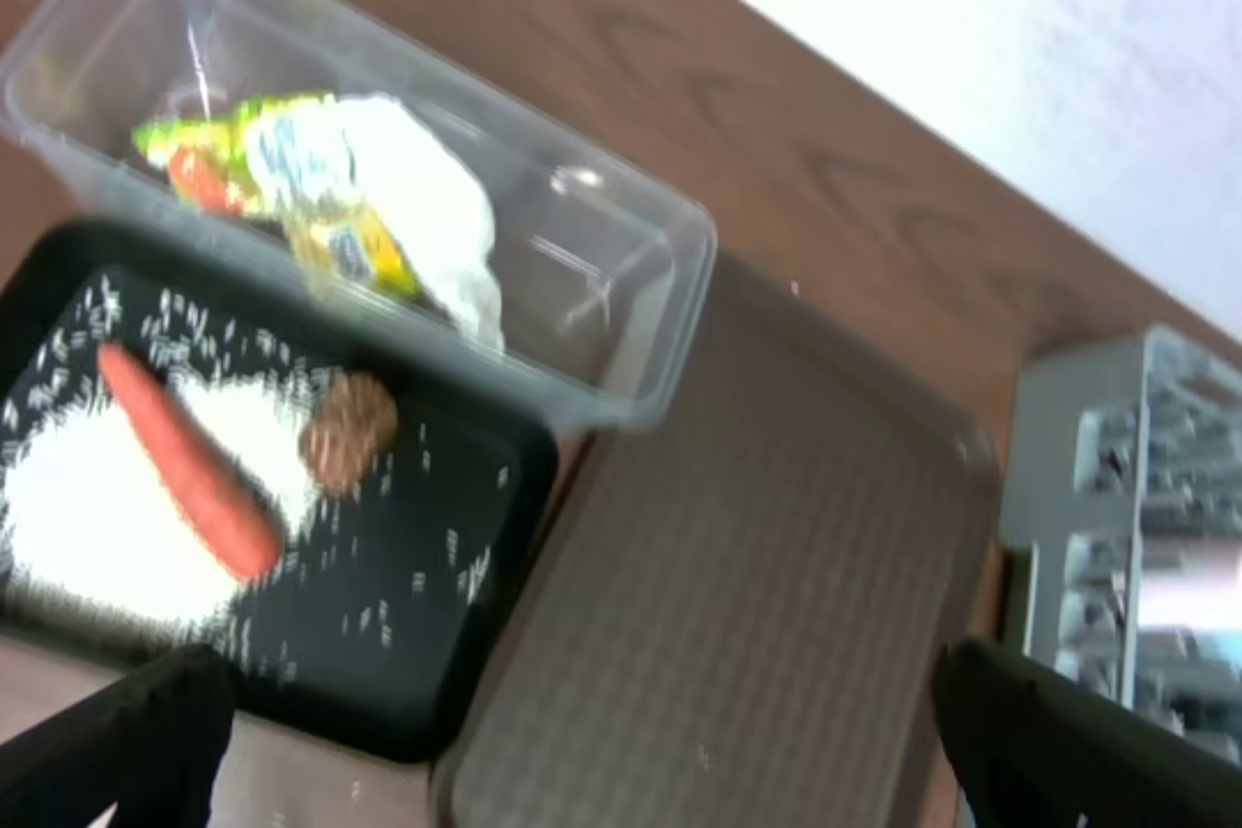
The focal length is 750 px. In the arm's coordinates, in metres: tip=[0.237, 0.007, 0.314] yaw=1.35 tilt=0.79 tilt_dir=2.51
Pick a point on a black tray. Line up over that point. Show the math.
Black tray: pixel (366, 693)
Going straight down, the gripper lands at: (345, 622)
Gap right in the picture ≈ 0.014 m
Gap up in the picture ≈ -0.035 m
Picture right, in the arm's axes = (cos(yaw), sin(yaw)) = (cos(1.35), sin(1.35)) = (0.219, 0.976)
Picture up, in the arm's axes = (-sin(yaw), cos(yaw)) = (-0.976, 0.219)
Move = gap right * picture right + gap up * picture up = 0.014 * (0.219, 0.976) + (-0.035) * (-0.976, 0.219) = (0.037, 0.006) m
New position = tip + move = (0.237, 0.007) + (0.037, 0.006) = (0.274, 0.013) m
Distance to move = sqrt(0.037^2 + 0.006^2) = 0.037 m
Lined up before moving (within 0.02 m)? 0.037 >= 0.02, so no
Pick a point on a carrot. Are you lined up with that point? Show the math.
Carrot: pixel (224, 516)
Going straight down, the gripper lands at: (345, 622)
Gap right in the picture ≈ -0.061 m
Gap up in the picture ≈ 0.050 m
Picture right, in the arm's axes = (cos(yaw), sin(yaw)) = (cos(1.35), sin(1.35)) = (0.219, 0.976)
Picture up, in the arm's axes = (-sin(yaw), cos(yaw)) = (-0.976, 0.219)
Move = gap right * picture right + gap up * picture up = -0.061 * (0.219, 0.976) + 0.050 * (-0.976, 0.219) = (-0.062, -0.049) m
New position = tip + move = (0.237, 0.007) + (-0.062, -0.049) = (0.175, -0.042) m
Distance to move = sqrt((-0.062)^2 + (-0.049)^2) = 0.079 m
Lined up (within 0.02 m)? 0.079 >= 0.02, so no
